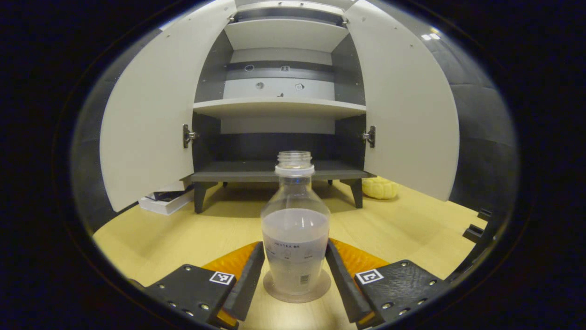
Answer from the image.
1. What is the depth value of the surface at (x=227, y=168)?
40.2cm
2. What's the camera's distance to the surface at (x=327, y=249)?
12.1cm
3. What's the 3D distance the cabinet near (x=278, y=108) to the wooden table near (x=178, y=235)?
45.5cm
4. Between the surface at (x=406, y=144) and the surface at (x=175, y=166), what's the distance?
49.0cm
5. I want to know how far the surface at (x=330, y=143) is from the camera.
58.1cm
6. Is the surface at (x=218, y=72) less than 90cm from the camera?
Yes
